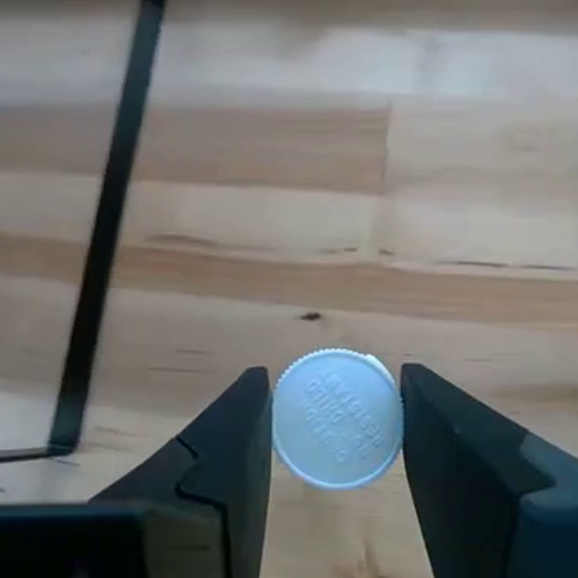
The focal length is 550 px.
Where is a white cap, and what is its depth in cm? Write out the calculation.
Location: (337, 405)
Edges: (337, 349), (337, 487)
Apparent size = 487 - 349 = 138 px
Actual size: about 2.6 cm
Depth = focal length * actual size / apparent size = 550 * 2.6 / 138 = 10.4 cm
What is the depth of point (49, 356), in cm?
20.5
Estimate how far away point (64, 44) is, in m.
0.240
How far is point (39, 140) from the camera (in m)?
0.229
